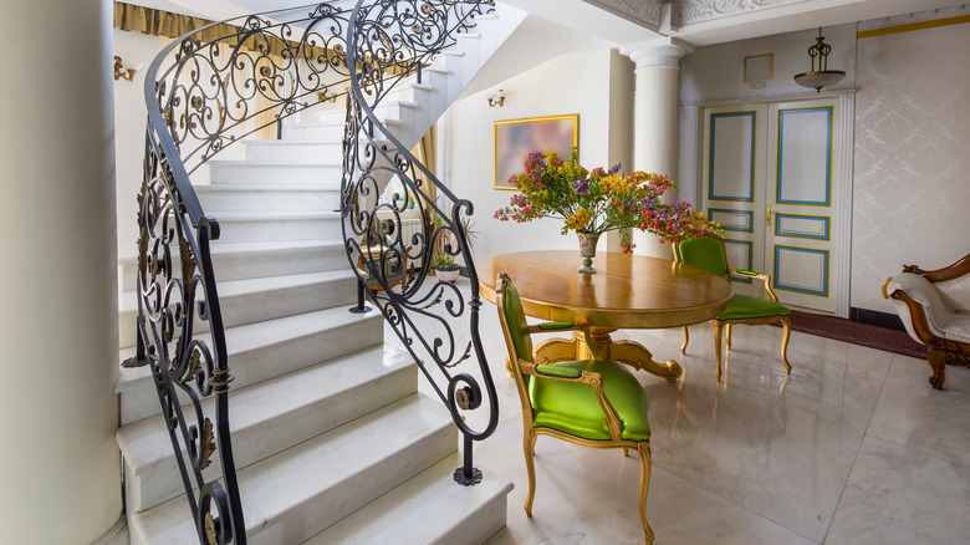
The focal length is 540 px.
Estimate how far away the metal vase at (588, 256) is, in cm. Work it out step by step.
Edges: (588, 233), (585, 274)
Real size ≈ 24.1 cm
Apparent size = √((588 - 585)² + (274 - 233)²) = 41 px
Distance from the camera = focal length × real size / apparent size = 540 × 24.1 / 41 = 317.4 cm
